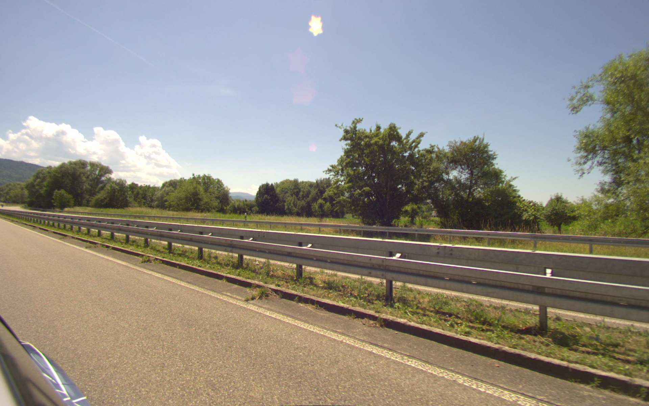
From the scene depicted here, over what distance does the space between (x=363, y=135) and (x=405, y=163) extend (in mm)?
3443

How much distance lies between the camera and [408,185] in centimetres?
2399

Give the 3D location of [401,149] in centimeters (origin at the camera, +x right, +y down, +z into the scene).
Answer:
(608, -378, 2512)

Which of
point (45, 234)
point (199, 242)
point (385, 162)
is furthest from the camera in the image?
point (385, 162)

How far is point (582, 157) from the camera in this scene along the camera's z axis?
2113cm

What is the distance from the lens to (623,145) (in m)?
19.2

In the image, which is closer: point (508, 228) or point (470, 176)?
point (508, 228)

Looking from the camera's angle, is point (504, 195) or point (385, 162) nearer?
point (504, 195)

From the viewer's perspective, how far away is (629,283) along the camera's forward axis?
3051mm

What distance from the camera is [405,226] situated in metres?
23.6

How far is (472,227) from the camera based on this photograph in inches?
826

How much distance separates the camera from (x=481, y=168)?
20.2 m

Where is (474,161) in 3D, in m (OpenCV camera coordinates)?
(9.50, -2.42, 20.75)

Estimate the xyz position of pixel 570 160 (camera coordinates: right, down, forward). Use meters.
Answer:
(13.95, -2.25, 18.77)

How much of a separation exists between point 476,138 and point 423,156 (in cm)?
458

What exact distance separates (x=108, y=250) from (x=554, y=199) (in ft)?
131

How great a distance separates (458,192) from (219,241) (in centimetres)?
1687

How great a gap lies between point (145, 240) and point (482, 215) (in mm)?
18409

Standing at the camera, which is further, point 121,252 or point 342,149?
point 342,149

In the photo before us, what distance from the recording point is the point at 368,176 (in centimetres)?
2357

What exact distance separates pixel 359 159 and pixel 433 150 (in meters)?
5.40

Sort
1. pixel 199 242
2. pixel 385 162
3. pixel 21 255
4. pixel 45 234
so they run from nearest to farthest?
pixel 199 242, pixel 21 255, pixel 45 234, pixel 385 162

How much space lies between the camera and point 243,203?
77.2 metres
